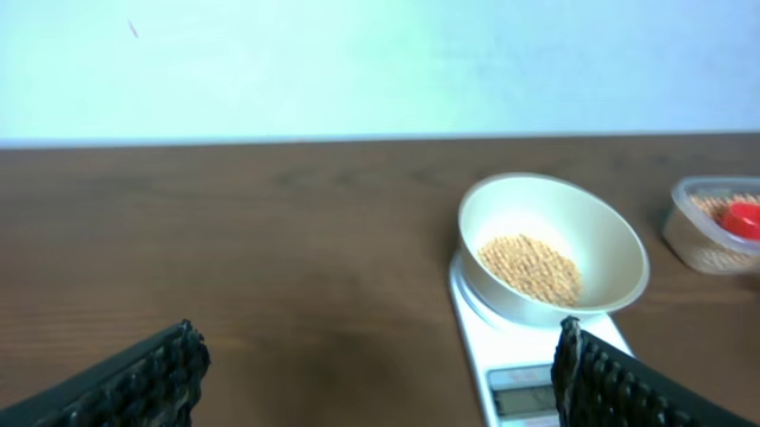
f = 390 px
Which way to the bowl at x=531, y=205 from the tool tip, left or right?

From what I can see, right.

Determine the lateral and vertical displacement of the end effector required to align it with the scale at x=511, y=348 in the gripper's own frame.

You'd move 4.7 inches to the right and 7.6 inches down.

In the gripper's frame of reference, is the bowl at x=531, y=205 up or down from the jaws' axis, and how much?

The gripper's vertical error to the bowl at x=531, y=205, expressed in its own frame, is 4.0 inches down.

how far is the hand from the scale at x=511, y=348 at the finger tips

Estimated at 11.7 inches.

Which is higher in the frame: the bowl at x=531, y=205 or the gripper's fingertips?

In the frame, the bowl at x=531, y=205 appears higher than the gripper's fingertips.

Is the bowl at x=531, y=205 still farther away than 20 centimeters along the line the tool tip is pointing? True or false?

True

